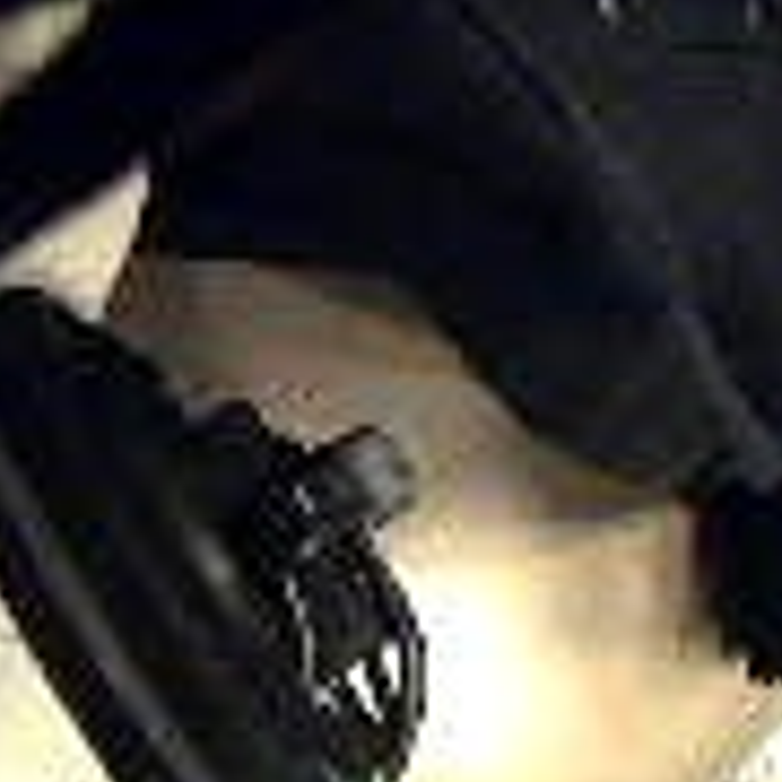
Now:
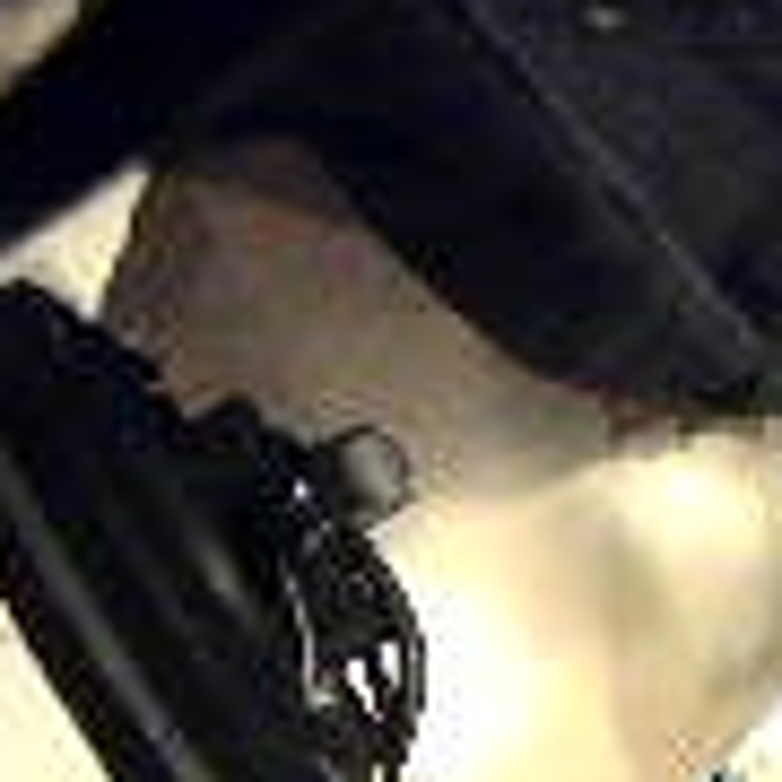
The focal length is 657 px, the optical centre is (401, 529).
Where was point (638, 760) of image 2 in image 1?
[645, 780]
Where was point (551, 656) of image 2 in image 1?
[548, 680]
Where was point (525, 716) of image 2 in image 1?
[522, 746]
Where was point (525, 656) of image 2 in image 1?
[520, 682]
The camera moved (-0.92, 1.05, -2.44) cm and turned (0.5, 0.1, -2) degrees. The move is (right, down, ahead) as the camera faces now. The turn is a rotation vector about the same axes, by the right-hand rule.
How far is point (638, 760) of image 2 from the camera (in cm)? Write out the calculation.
Match in image 1: (645, 780)
Lens distortion: too large to triangulate
Depth by eye ≈ 32.6 cm
